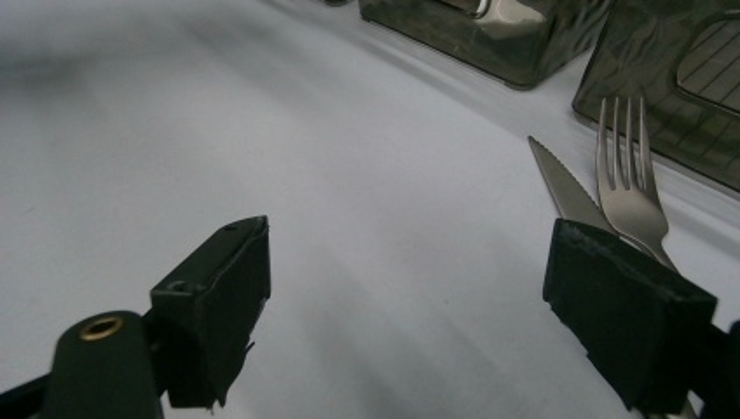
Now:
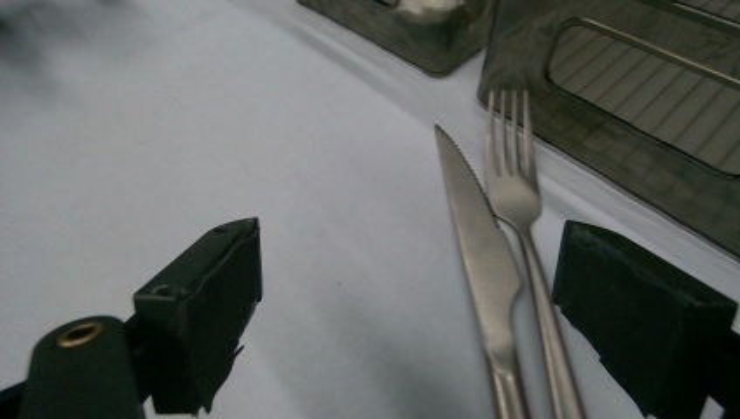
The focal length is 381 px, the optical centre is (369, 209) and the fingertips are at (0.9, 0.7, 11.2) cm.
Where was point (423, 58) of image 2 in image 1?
[505, 71]
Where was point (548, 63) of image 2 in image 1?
[678, 65]
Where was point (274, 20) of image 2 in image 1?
[341, 34]
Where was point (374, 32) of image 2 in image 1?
[450, 46]
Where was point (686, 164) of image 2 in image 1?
out of view
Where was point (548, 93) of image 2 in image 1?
[673, 99]
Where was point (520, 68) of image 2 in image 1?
[637, 74]
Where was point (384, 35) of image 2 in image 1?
[462, 49]
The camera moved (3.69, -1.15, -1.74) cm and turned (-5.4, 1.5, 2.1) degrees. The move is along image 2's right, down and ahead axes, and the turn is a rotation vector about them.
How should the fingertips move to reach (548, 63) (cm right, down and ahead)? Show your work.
Same point in image 1: (678, 65)
Lens distortion: small
Without the rotation = (678, 65) rotated by (5.4, -1.5, -2.1) degrees = (668, 14)
Shift in x = 668 − 548 = 120 px
Pixels from centre = 668 − 369 = 299 px
Depth = (focal length × move right − pixels from centre × move ahead) ÷ shift = (381 × 3.69 − 299 × (-1.74)) ÷ 120 = (1405.89 − (-520.26)) ÷ 120 = 1926.15 ÷ 120 = 16.1 cm
Right of the camera = (x − centre x) × depth ÷ focal length = (548 − 369) × 16.1 ÷ 381 = 7.6 cm
Down from the camera = (y − centre y) × depth ÷ focal length = (63 − 209) × 16.1 ÷ 381 = -6.2 cm
Offset = (right, down, depth) − fingertips = (7.6, -6.2, 16.1) − (0.9, 0.7, 11.2) = (6.7, -6.9, 4.9) cm
Between the fingers? no
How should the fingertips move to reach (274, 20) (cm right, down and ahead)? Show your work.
Same point in image 1: (341, 34)
Lens distortion: small
Without the rotation = (341, 34) rotated by (5.4, -1.5, -2.1) degrees = (322, -11)
Shift in x = 322 − 274 = 48 px
Pixels from centre = 322 − 369 = -47 px
Depth = (focal length × move right − pixels from centre × move ahead) ÷ shift = (381 × 3.69 − (-47) × (-1.74)) ÷ 48 = (1405.89 − 81.78) ÷ 48 = 1324.11 ÷ 48 = 27.6 cm
Right of the camera ≈ -6.9 cm
Down from the camera ≈ -13.8 cm
Offset = (right, down, depth) − fingertips = (-6.9, -13.8, 27.6) − (0.9, 0.7, 11.2) = (-7.8, -14.5, 16.4) cm
Between the fingers? no
